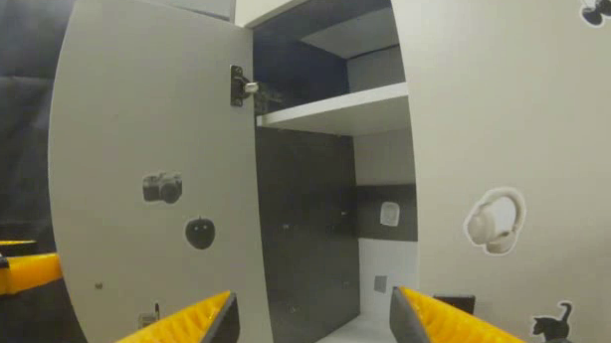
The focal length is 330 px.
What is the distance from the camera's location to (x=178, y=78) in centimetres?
33.2

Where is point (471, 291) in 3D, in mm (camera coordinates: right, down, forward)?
(135, 114, 221)

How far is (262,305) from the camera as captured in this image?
40.6 centimetres

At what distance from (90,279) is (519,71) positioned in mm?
427

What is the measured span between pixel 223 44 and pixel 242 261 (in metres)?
0.322

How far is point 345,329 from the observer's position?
22.14 inches

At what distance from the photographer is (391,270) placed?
0.591m

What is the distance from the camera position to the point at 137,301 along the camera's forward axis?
28.0 centimetres

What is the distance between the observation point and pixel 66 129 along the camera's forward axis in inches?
9.42

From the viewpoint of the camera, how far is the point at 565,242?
0.555 ft

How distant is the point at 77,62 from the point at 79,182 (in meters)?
0.135

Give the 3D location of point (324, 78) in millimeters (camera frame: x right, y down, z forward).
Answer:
(35, -192, 555)

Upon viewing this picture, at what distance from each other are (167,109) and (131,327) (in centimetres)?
27.4

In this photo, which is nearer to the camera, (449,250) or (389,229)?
(449,250)

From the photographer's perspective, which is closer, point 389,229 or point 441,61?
point 441,61

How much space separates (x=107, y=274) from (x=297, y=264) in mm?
289

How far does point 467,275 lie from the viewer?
225 millimetres

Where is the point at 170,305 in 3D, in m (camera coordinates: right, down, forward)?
(-0.151, 0.171, 0.307)

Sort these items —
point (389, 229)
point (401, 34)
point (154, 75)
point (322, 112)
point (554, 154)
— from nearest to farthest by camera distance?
1. point (554, 154)
2. point (401, 34)
3. point (154, 75)
4. point (322, 112)
5. point (389, 229)

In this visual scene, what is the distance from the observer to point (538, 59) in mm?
176

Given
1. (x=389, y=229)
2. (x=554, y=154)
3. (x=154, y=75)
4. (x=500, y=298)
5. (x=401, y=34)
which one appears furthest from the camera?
(x=389, y=229)

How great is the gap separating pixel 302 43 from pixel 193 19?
0.218 metres

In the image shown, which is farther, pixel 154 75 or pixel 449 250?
pixel 154 75
